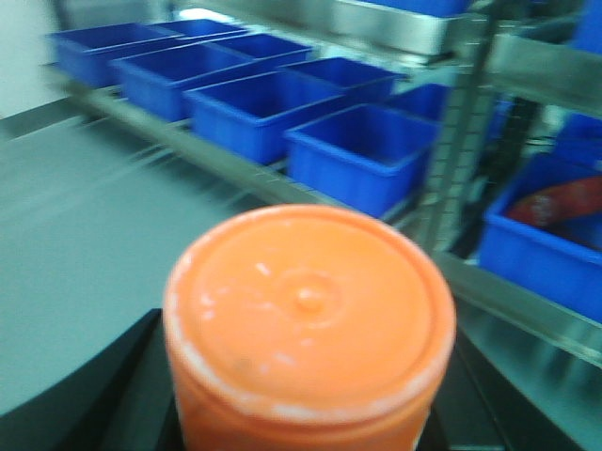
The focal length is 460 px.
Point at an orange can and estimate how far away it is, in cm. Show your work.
Pixel: (310, 318)
Endpoints: (166, 328), (454, 328)
Apparent span = 454 - 166 = 288 px
True span ≈ 5.1 cm
Distance = focal length × true span / apparent span = 460 × 5.1 / 288 = 8.1 cm
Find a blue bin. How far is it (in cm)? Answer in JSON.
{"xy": [367, 141], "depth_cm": 164.5}
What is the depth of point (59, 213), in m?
1.81
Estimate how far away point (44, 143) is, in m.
2.19
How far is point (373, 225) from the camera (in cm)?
10.1
